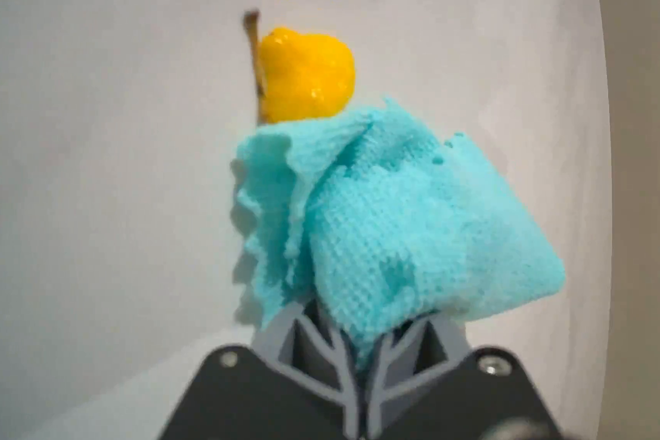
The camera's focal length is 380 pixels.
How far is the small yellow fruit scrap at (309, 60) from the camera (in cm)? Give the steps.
Real size ≈ 2.7 cm
Edge pixels: (254, 70), (350, 53)
Size in the image = sqrt((350 - 254)^2 + (70 - 53)^2) = 97 px
Depth = focal length * real size / size in the image = 380 * 2.7 / 97 = 10.6 cm
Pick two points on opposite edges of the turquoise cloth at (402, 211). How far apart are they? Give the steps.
Real size ≈ 8.0 cm
Edge pixels: (255, 268), (499, 174)
Size in the image = sqrt((499 - 255)^2 + (268 - 174)^2) = 261 px
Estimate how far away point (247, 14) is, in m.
0.094
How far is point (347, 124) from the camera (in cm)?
9.7
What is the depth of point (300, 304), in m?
0.093
